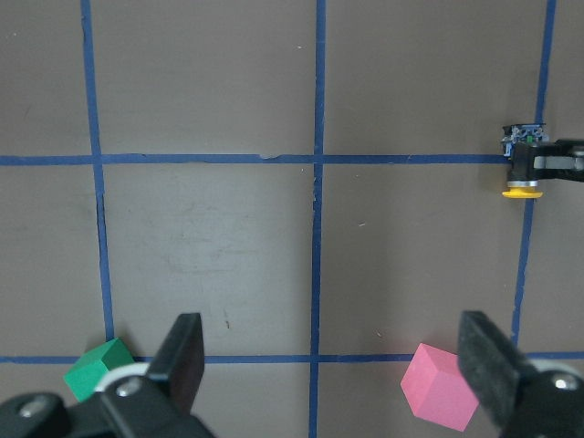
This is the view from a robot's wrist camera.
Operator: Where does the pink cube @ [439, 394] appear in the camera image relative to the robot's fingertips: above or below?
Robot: Below.
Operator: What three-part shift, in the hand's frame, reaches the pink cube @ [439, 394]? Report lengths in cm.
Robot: Right 13.0 cm; down 20.4 cm; forward 25.6 cm.
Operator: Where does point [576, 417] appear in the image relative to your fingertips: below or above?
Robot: Below.
